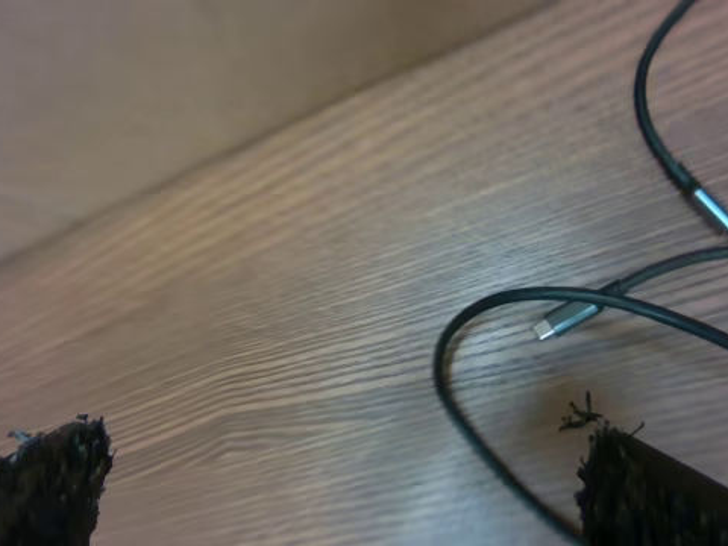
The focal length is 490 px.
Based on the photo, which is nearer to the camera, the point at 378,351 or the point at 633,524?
the point at 633,524

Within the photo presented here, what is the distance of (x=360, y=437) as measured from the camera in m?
0.248

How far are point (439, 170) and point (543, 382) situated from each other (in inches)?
4.57

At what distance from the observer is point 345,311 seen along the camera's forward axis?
26.2cm

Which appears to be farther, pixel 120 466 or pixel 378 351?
pixel 120 466

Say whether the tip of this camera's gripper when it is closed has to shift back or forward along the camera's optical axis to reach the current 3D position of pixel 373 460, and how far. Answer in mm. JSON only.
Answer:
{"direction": "forward", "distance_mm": 149}

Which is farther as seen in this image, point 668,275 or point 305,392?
point 305,392

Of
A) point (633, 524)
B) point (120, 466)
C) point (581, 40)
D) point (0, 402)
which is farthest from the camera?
point (0, 402)

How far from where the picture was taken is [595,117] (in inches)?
9.29

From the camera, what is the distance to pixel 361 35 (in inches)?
9.64

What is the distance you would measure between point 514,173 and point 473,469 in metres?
0.143

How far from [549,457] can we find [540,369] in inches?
1.50

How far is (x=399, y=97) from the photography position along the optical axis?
0.272 m

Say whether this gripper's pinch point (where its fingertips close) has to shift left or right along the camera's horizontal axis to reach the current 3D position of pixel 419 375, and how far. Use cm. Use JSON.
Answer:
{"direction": "right", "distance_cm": 3.0}

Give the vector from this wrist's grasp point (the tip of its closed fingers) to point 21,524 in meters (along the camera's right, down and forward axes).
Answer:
(-0.048, 0.003, -0.024)

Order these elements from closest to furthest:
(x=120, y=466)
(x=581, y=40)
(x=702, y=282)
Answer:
(x=702, y=282) → (x=581, y=40) → (x=120, y=466)

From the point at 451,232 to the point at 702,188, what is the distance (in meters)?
0.109

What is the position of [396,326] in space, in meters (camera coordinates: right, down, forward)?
(0.016, 0.027, 0.251)

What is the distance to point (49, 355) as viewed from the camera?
328 mm

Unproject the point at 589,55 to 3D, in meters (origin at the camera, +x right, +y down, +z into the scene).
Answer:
(0.110, -0.107, 0.242)

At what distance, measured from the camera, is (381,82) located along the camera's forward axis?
0.277 metres

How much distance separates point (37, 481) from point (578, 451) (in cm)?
20.7

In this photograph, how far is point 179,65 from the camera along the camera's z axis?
23.3 centimetres

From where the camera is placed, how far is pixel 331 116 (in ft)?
0.931

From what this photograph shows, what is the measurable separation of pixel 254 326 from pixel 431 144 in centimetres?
14.0

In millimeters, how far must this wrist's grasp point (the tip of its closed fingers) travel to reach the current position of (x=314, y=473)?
174

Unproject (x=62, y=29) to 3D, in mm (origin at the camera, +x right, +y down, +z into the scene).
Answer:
(-125, -101, 198)
